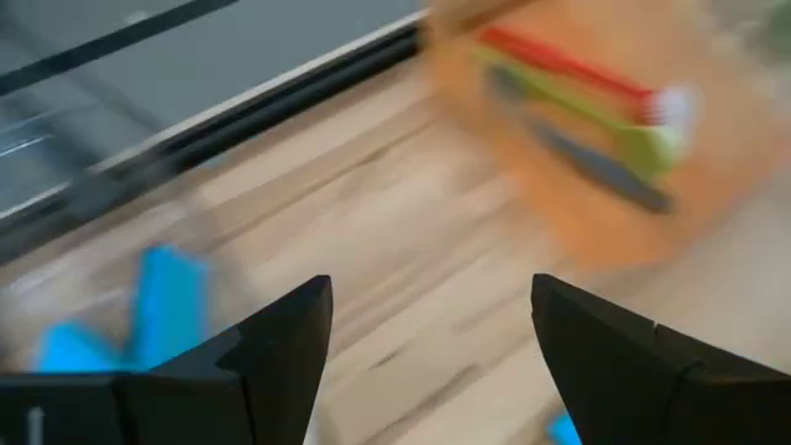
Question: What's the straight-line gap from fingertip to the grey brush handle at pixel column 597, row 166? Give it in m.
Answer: 0.284 metres

